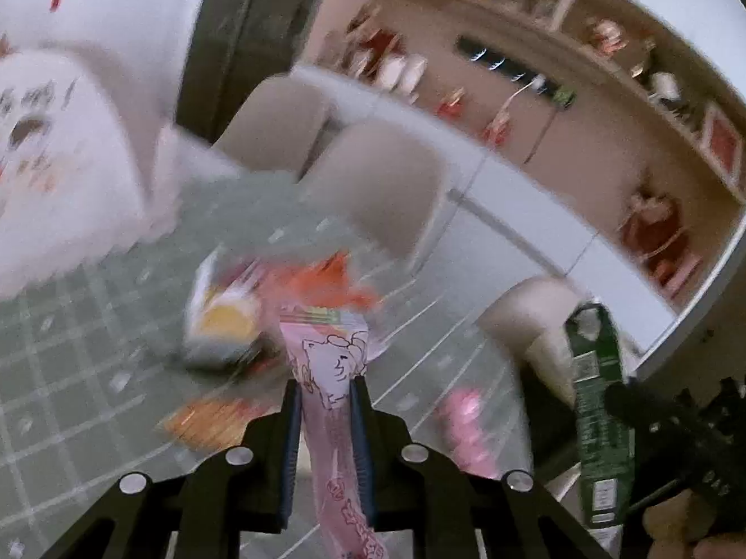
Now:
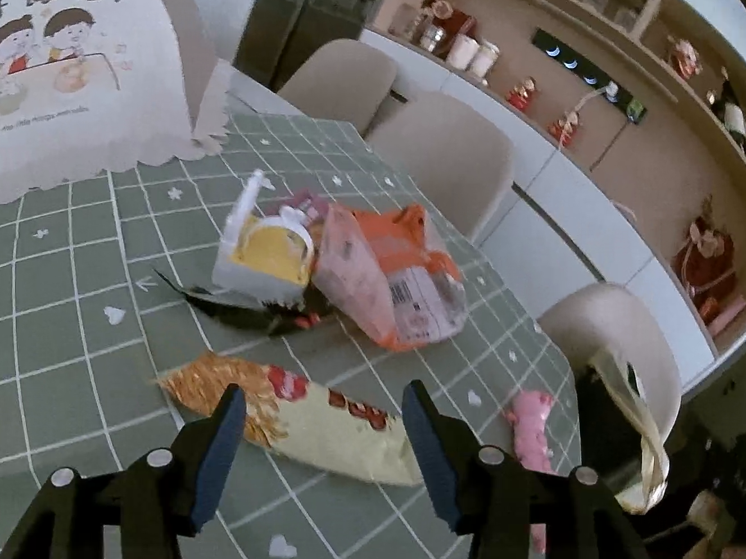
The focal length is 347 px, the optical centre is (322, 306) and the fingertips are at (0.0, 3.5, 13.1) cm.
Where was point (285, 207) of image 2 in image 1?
[230, 286]
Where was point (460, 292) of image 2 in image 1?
[383, 319]
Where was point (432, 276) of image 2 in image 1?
[357, 310]
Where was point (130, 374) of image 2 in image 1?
[140, 422]
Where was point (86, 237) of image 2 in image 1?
[82, 322]
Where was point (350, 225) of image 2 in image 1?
[287, 282]
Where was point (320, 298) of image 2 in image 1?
[270, 344]
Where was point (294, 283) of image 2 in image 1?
[247, 339]
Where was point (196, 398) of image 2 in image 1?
[189, 432]
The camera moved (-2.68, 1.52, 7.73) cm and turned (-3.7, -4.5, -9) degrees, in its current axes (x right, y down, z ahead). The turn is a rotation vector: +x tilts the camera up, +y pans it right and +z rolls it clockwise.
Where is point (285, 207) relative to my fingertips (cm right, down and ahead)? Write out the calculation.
In image 1: (230, 286)
Lens distortion: small
With the camera's turn undone = (230, 286) rotated by (3.7, 4.5, 9) degrees = (264, 252)
Parallax in y = 252 − 207 = 45 px
Pixels from centre = 252 − 306 = -54 px
Depth = (focal length × move down − pixels from centre × move ahead) / parallax = (347 × 1.52 − (-54) × 7.73) / 45 = (527.44 − (-417.42)) / 45 = 944.86 / 45 = 21.0 cm
Right of the camera ≈ -2.3 cm
Down from the camera ≈ -6.2 cm
Offset = (right, down, depth) − fingertips = (-2.3, -6.2, 21.0) − (0.0, 3.5, 13.1) = (-2.3, -9.7, 7.9) cm
Would closing now pinch that exact spot? no
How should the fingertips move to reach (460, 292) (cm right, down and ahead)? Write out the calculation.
In image 1: (383, 319)
Lens distortion: too large to triangulate
Estimated depth ≈ 28.3 cm
Right of the camera ≈ 11.9 cm
Down from the camera ≈ -1.2 cm
Offset = (right, down, depth) − fingertips = (11.9, -1.2, 28.3) − (0.0, 3.5, 13.1) = (11.9, -4.7, 15.2) cm
Would closing now pinch that exact spot? no
